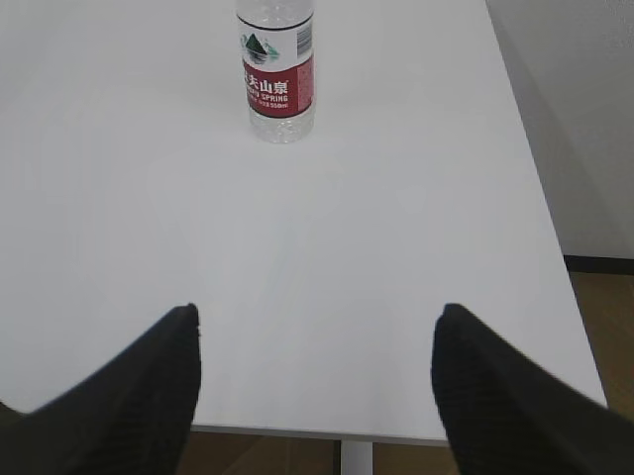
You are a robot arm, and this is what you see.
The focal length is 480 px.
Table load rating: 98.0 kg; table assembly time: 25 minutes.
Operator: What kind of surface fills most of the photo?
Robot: It is a plain, smooth white tabletop.
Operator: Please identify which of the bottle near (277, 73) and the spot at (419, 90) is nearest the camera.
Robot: The bottle near (277, 73)
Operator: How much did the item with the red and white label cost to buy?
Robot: The photo doesn't show its price, so I can't tell.
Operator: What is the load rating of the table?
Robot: The table's load rating is 98.0 kg.
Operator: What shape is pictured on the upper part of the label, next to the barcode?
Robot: A dark green mountain peak
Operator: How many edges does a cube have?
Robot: Twelve edges
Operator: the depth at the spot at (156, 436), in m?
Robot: 0.088 m
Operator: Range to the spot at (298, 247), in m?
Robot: 0.405 m
